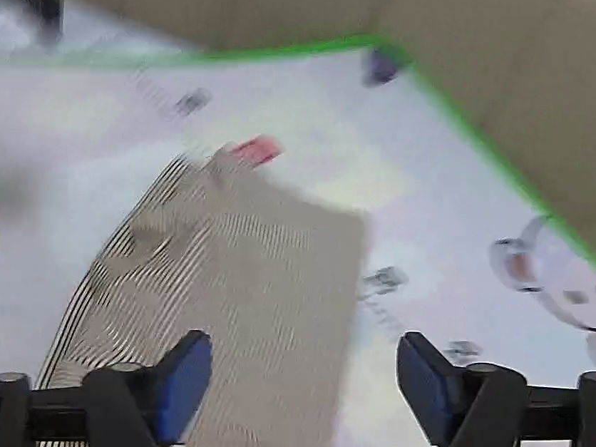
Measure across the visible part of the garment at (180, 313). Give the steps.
Real span: about 19.0 cm
Edges: (90, 269), (338, 391)
Span in the image = sqrt((338 - 90)^2 + (391 - 269)^2) = 276 px
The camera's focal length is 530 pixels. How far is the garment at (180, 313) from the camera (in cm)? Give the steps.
Distance = focal length * real span / span in the image = 530 * 19.0 / 276 = 36.5 cm
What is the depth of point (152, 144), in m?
0.473
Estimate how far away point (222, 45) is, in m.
0.628
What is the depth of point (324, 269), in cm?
42.5
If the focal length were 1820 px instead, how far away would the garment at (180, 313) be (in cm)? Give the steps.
Distance = focal length * real span / span in the image = 1820 * 19.0 / 276 = 125.3 cm
